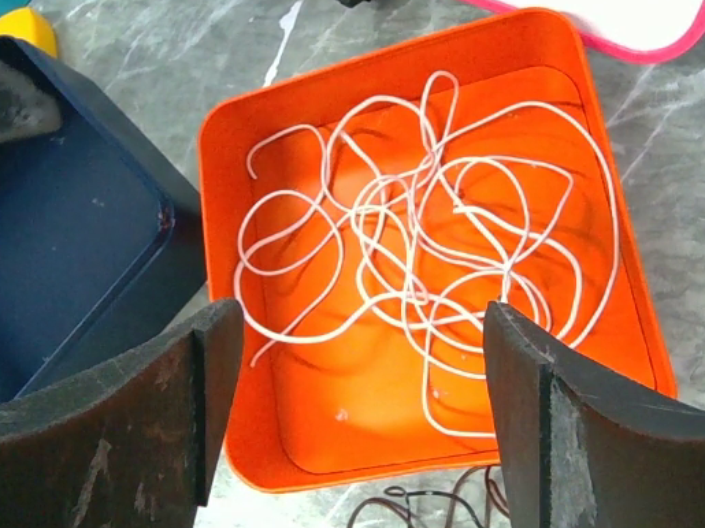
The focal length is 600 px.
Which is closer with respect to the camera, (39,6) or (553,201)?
(553,201)

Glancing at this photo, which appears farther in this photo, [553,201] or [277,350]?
[277,350]

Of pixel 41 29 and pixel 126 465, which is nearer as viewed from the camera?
pixel 126 465

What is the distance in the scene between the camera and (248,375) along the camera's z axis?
0.292 m

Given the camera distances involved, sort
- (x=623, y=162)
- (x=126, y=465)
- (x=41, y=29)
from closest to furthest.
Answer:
1. (x=126, y=465)
2. (x=623, y=162)
3. (x=41, y=29)

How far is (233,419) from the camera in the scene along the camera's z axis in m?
0.267

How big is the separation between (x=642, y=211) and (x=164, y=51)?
302mm

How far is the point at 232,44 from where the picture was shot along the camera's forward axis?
36.6 centimetres

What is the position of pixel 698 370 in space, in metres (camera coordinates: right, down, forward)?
(0.153, 0.047, 0.254)

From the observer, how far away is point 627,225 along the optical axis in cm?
22.1

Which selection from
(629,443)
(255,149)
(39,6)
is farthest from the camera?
(39,6)

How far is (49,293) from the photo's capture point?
378 mm

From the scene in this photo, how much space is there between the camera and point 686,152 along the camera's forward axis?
0.885 ft

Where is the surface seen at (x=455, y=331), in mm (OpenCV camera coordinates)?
(50, 33, 289)

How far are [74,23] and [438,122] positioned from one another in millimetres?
275

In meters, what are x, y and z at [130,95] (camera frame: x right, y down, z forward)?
(-0.143, -0.109, 0.386)

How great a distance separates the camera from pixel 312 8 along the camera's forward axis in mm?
351

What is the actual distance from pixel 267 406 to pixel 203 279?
3.26 inches

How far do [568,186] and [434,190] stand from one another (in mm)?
69

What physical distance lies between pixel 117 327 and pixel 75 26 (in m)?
0.230

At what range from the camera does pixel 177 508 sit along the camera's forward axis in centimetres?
10.7

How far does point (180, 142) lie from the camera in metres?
0.367

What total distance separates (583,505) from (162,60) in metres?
0.379
